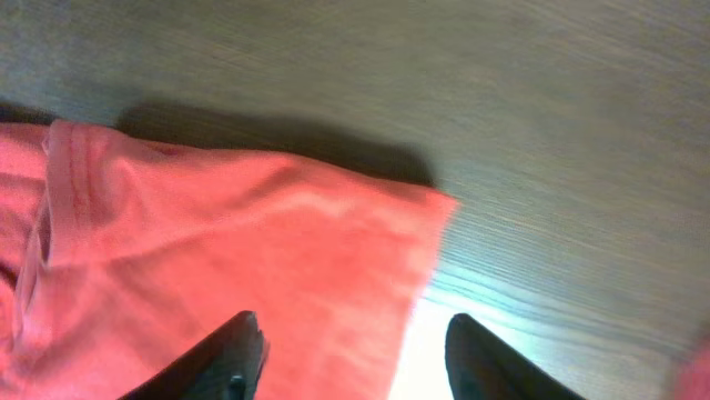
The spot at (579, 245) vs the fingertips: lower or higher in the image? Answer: Higher
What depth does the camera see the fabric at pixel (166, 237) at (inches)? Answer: 7.8
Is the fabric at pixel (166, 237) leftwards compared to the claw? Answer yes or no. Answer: Yes
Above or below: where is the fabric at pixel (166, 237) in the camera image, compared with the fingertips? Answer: Above
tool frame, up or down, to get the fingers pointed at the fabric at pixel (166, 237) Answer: down
